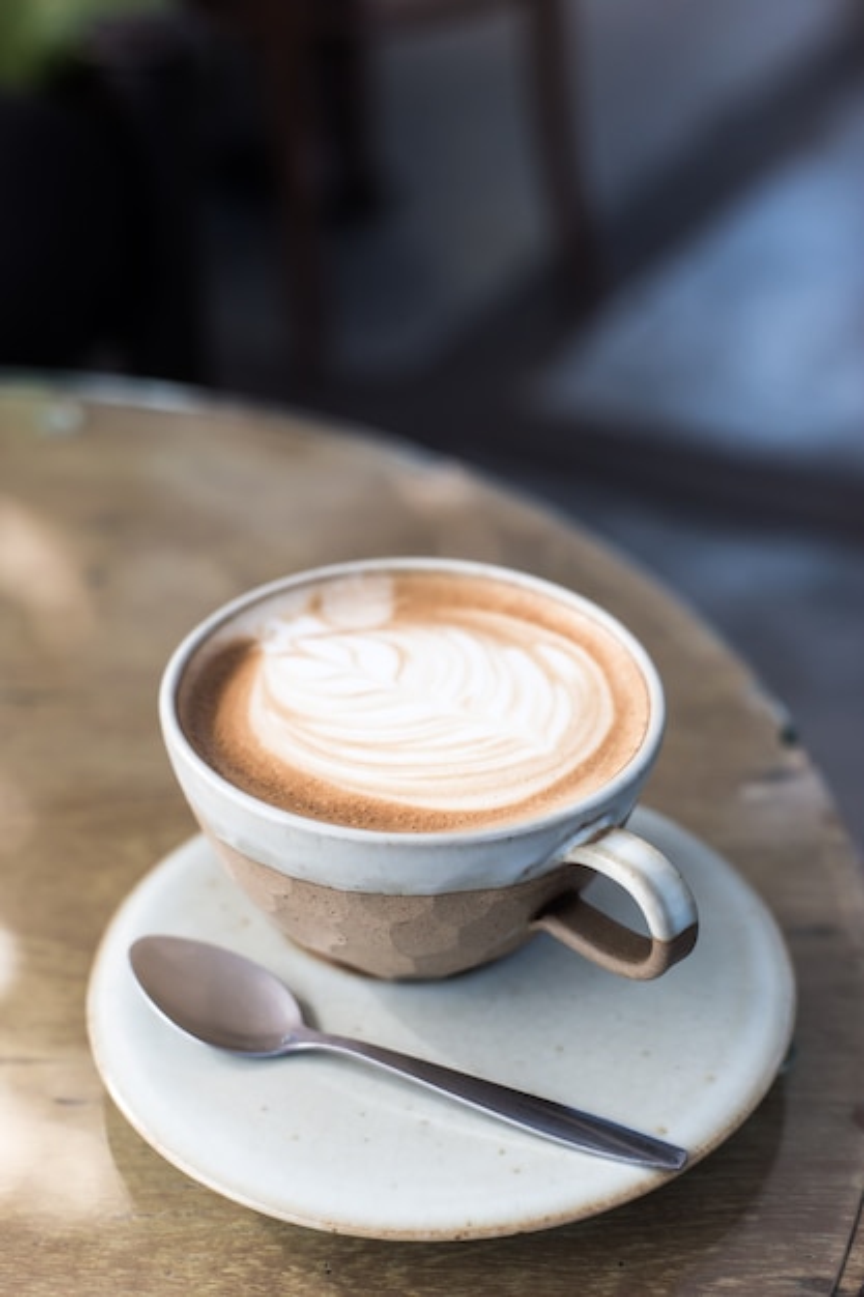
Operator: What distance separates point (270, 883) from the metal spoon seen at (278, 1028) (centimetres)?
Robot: Approximately 3.3 centimetres.
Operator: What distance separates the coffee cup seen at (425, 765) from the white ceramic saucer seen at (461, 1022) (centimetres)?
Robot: Approximately 5.7 centimetres.
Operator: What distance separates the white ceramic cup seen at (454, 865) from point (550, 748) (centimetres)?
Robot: Approximately 4.8 centimetres.
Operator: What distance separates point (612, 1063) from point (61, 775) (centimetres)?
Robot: Approximately 19.2 centimetres.
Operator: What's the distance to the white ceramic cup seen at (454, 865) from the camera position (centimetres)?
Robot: Approximately 47.4 centimetres.
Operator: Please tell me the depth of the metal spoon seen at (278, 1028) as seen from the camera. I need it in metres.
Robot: Approximately 0.504 metres.
